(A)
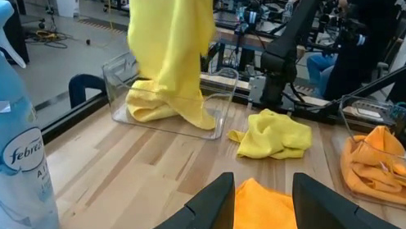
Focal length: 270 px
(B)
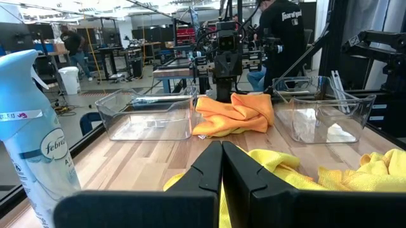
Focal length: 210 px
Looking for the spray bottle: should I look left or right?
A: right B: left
B
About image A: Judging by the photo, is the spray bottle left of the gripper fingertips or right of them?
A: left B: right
A
